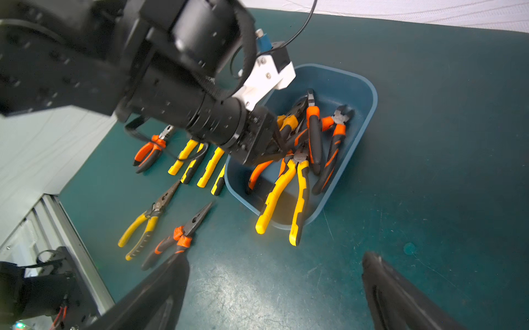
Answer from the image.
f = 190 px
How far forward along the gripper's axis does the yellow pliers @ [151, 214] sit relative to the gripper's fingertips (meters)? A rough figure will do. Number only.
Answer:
0.22
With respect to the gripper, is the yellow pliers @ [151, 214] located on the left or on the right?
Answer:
left
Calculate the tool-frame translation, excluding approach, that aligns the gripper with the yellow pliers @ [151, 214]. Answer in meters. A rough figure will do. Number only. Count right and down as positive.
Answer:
[-0.24, 0.17]
